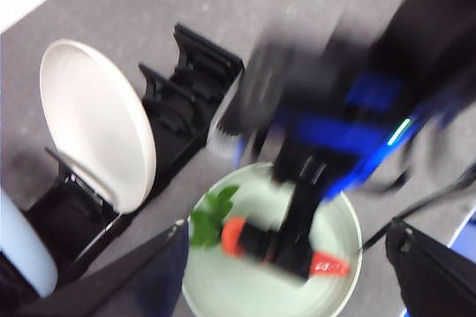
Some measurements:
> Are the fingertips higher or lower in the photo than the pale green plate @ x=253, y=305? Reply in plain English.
The fingertips are higher in the photo.
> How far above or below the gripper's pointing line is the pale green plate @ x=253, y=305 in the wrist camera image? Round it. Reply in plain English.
Shift 23 cm down to line up.
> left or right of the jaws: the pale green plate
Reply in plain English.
Left!
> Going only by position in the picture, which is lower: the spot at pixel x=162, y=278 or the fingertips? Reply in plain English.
In the picture, the spot at pixel x=162, y=278 appears lower than the fingertips.
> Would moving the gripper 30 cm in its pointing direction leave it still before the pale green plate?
No.
